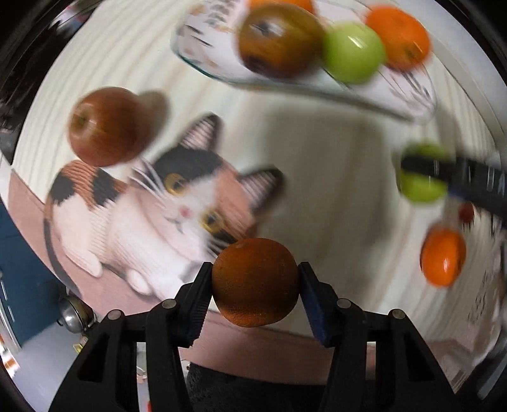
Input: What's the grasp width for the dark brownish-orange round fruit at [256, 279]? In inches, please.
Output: 1.8
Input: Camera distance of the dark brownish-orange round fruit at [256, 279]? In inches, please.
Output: 3.5
